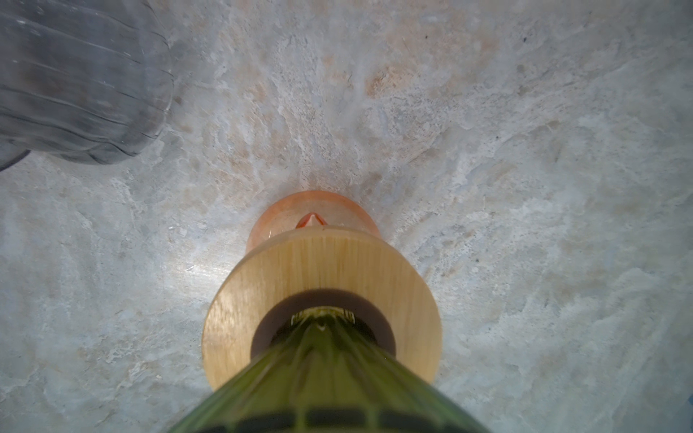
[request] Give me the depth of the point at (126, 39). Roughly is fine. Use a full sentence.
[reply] The point at (126, 39) appears at a camera distance of 13cm.
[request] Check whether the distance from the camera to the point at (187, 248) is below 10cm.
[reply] No.
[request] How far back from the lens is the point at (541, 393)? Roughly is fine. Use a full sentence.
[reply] The depth of the point at (541, 393) is 24cm.
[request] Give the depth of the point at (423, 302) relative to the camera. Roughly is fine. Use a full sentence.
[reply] From where the picture was taken, the point at (423, 302) is about 10cm away.
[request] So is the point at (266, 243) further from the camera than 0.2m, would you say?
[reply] No.
